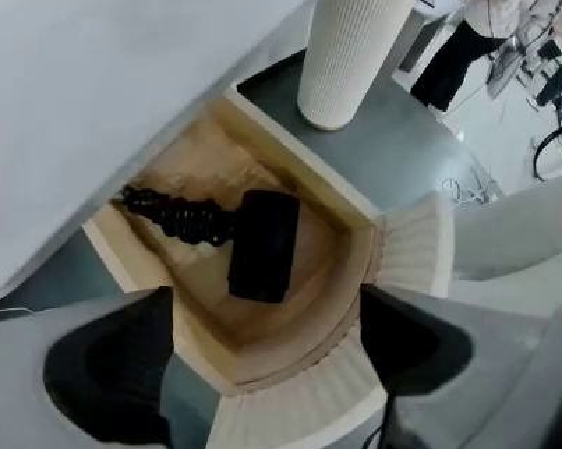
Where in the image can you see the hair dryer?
(261, 246)

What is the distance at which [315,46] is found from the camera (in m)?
0.55

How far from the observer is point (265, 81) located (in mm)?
998

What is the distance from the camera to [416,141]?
3.075 ft

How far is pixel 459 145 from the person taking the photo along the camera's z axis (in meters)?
0.94

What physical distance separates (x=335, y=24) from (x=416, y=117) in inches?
32.20

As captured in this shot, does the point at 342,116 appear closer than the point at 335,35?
No

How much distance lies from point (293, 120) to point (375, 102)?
50.2 cm

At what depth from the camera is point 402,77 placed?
138.7 centimetres

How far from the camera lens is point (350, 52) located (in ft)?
1.64

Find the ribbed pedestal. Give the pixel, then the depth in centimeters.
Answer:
[350, 41], 46.2 centimeters

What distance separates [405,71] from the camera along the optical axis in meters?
1.40

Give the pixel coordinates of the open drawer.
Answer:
(204, 166)

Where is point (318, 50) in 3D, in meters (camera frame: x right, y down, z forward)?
(0.132, -0.576, 0.552)

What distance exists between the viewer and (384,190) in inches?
34.68

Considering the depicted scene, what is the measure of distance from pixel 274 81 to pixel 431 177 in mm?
985

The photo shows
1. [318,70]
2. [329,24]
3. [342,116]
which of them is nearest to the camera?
[329,24]

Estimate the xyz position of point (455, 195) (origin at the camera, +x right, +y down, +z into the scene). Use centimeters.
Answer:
(87.0, -10.8, 87.6)

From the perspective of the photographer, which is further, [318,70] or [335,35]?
[318,70]

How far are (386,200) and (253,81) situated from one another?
3.029 ft
